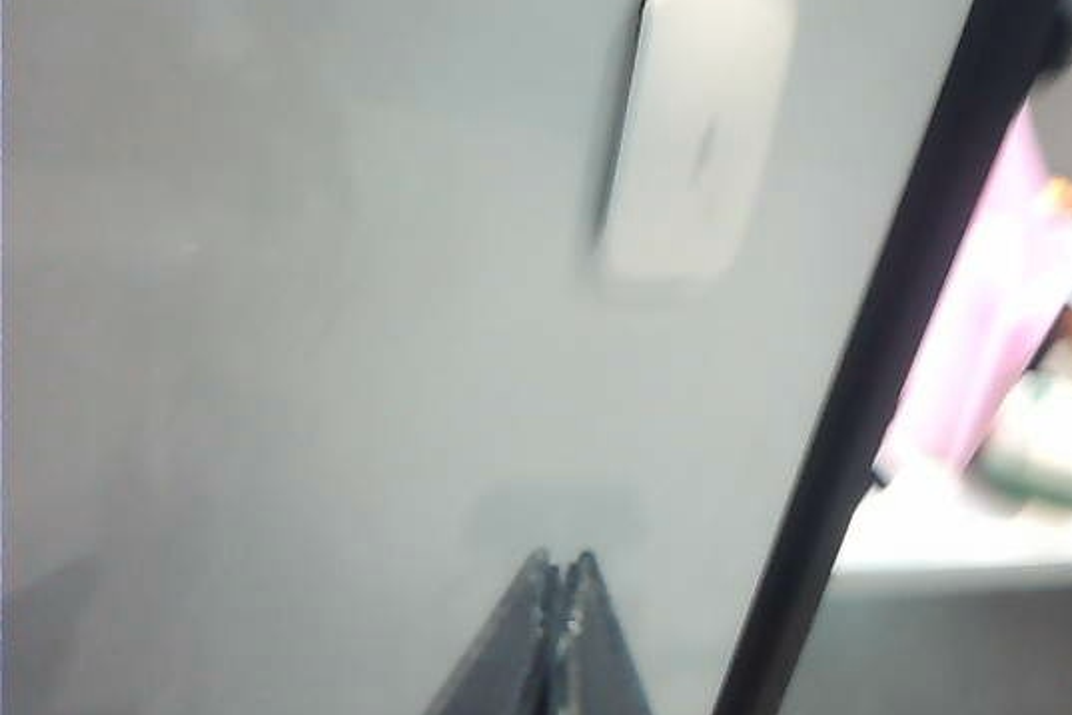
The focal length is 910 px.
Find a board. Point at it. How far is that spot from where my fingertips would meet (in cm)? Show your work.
Where the fingertips would meet: pixel (565, 590), depth ~ 9.6 cm
Board: pixel (302, 262), depth ~ 38.4 cm
Ahead = object depth - fingertip depth = 38.4 - 9.6 = 28.8 cm
Right of the fingertips ~ -13.8 cm
Down from the fingertips ~ -2.6 cm
Total distance = sqrt(ahead**2 + right**2 + down**2) = sqrt(28.8**2 + (-13.8)**2 + (-2.6)**2) = 32.0 cm
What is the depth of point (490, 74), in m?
0.368
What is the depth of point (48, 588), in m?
0.411
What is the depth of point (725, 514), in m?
0.537
